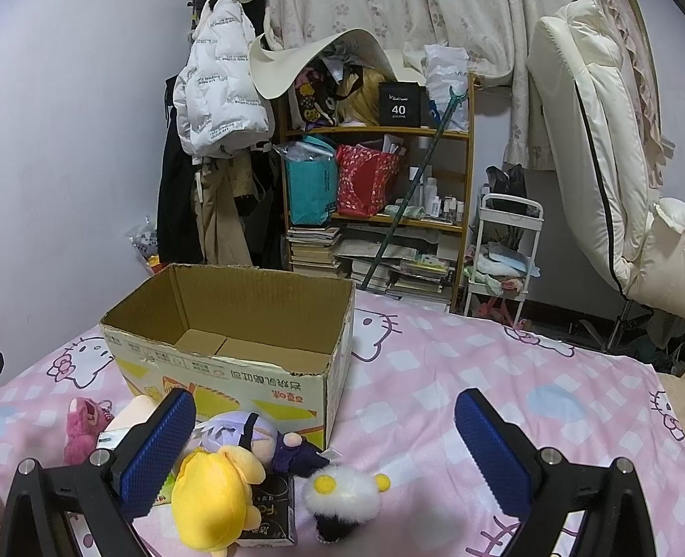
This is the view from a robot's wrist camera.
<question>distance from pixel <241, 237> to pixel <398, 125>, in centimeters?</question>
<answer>73.3</answer>
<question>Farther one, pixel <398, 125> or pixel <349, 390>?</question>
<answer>pixel <398, 125></answer>
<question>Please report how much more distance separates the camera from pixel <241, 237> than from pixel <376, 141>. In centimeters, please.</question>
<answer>17.5</answer>
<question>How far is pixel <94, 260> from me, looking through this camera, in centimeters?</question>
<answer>95.7</answer>
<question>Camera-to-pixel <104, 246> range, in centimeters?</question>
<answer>98.9</answer>
